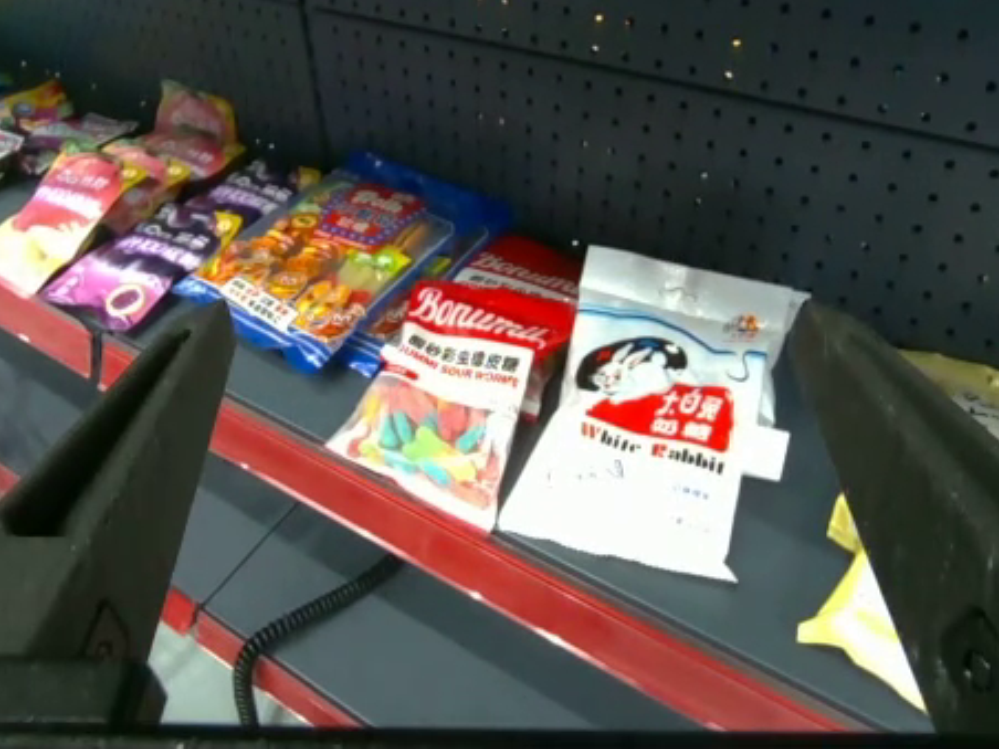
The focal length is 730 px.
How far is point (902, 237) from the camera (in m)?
0.498
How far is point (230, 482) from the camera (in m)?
0.942
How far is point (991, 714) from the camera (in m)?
0.075
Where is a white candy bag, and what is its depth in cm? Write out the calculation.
Pixel: (624, 493)
Edges: (561, 388), (760, 438)
Span in the image = sqrt((760 - 561)^2 + (438 - 388)^2) = 205 px
Real span: about 12.3 cm
Distance = focal length * real span / span in the image = 730 * 12.3 / 205 = 43.8 cm
